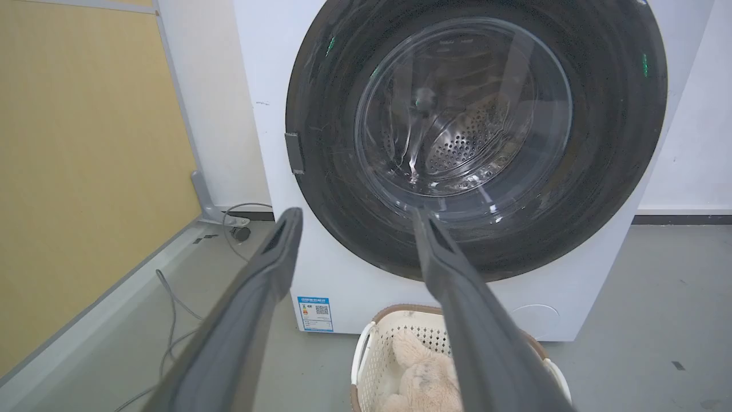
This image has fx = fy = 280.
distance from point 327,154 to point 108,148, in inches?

Looks like 26.5 in.

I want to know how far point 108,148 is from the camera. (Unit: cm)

Looks like 69.9 cm.

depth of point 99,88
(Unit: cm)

It's 66.1 cm away.

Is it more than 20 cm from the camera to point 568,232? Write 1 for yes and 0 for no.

1

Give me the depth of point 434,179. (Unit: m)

0.489 m, roughly.

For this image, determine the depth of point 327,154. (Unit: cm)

Point 327,154 sits about 41.4 cm away.

